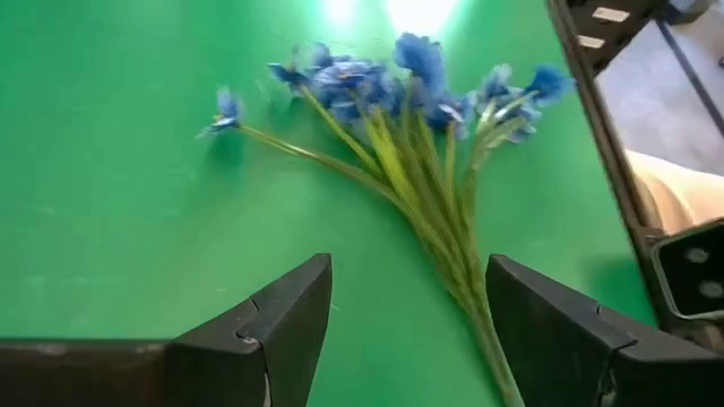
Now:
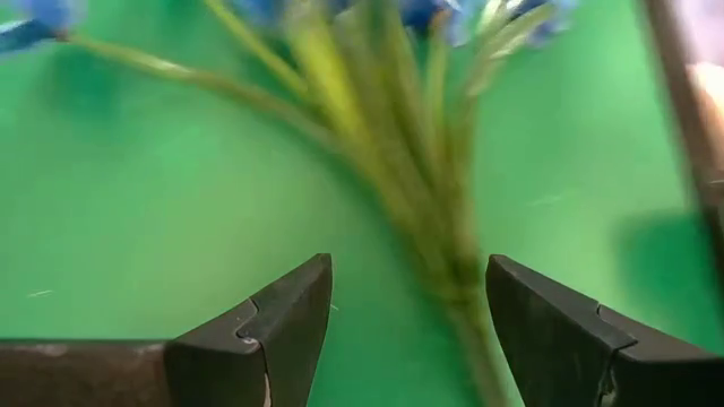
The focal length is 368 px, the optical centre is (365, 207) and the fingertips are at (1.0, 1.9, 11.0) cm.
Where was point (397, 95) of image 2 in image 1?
[427, 168]
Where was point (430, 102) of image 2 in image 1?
[447, 172]
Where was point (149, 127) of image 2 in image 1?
[273, 184]
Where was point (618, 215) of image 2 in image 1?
[580, 257]
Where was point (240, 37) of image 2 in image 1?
[331, 132]
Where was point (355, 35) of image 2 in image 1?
[402, 131]
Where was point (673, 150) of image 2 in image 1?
[617, 213]
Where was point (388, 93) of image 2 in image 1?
[422, 167]
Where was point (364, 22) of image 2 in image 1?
[407, 123]
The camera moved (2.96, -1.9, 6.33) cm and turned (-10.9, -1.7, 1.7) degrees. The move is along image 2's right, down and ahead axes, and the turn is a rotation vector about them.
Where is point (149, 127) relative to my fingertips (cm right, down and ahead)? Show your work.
In image 1: (273, 184)
Lens distortion: small
Without the rotation = (273, 184) rotated by (10.9, 1.7, -1.7) degrees = (280, 115)
Shift in x = 280 − 149 = 131 px
Pixels from centre = 280 − 365 = -85 px
Depth = (focal length × move right − pixels from centre × move ahead) ÷ shift = (368 × 2.96 − (-85) × 6.33) ÷ 131 = (1089.28 − (-538.05)) ÷ 131 = 1627.33 ÷ 131 = 12.4 cm
Right of the camera = (x − centre x) × depth ÷ focal length = (149 − 365) × 12.4 ÷ 368 = -7.3 cm
Down from the camera = (y − centre y) × depth ÷ focal length = (127 − 207) × 12.4 ÷ 368 = -2.7 cm
From the fingertips = (right, down, depth) − fingertips = (-7.3, -2.7, 12.4) − (1.0, 1.9, 11.0) = (-8.3, -4.6, 1.4) cm
Between the fingers? no
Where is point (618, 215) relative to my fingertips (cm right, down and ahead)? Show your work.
In image 1: (580, 257)
Lens distortion: small
Without the rotation = (580, 257) rotated by (10.9, 1.7, -1.7) degrees = (594, 180)
Shift in y = 180 − 215 = -35 px
Pixels from centre = 180 − 207 = -27 px
Depth = (focal length × move down − pixels from centre × move ahead) ÷ shift = (368 × (-1.9) − (-27) × 6.33) ÷ (-35) = (-699.2 − (-170.91)) ÷ (-35) = -528.29 ÷ (-35) = 15.1 cm
Right of the camera = (x − centre x) × depth ÷ focal length = (618 − 365) × 15.1 ÷ 368 = 10.4 cm
Down from the camera = (y − centre y) × depth ÷ focal length = (215 − 207) × 15.1 ÷ 368 = 0.3 cm
From the fingertips = (right, down, depth) − fingertips = (10.4, 0.3, 15.1) − (1.0, 1.9, 11.0) = (9.4, -1.6, 4.1) cm
Between the fingers? no
